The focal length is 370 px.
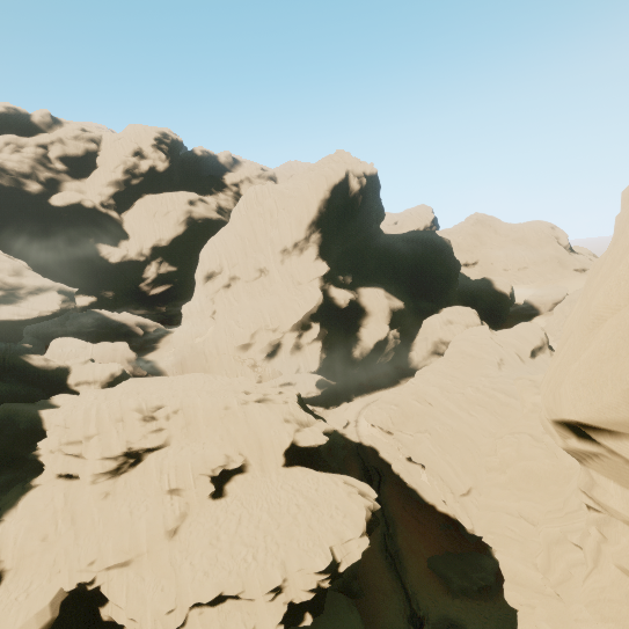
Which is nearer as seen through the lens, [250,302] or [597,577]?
[597,577]

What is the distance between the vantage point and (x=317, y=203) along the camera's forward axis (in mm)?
72318

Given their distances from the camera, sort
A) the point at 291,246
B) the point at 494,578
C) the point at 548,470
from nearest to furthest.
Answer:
the point at 548,470
the point at 494,578
the point at 291,246

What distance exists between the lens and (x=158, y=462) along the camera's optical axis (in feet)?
85.4

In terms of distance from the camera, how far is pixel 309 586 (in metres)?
18.0

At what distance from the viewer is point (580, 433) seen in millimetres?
7678

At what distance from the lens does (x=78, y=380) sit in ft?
153

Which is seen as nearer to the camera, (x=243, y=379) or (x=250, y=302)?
(x=243, y=379)

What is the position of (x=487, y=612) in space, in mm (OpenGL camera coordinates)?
(15177, -26330, -32796)

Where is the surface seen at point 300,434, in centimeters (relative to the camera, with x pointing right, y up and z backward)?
(-113, -946, -2876)

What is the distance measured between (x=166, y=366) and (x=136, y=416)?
4837 centimetres

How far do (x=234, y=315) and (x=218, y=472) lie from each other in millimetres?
54827

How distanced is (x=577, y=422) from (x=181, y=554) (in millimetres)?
21855

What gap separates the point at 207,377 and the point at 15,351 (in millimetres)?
24720

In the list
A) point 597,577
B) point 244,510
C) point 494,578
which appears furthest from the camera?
point 494,578

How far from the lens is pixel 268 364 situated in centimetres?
6820

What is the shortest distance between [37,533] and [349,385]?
53630 millimetres

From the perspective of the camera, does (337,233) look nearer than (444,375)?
No

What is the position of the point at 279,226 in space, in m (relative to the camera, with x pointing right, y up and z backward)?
(-7.18, 17.74, -75.36)

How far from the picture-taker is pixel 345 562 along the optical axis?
747 inches

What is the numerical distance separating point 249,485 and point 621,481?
22604 mm

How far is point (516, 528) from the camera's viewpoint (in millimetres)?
17762

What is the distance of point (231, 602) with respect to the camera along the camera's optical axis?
18.0 metres
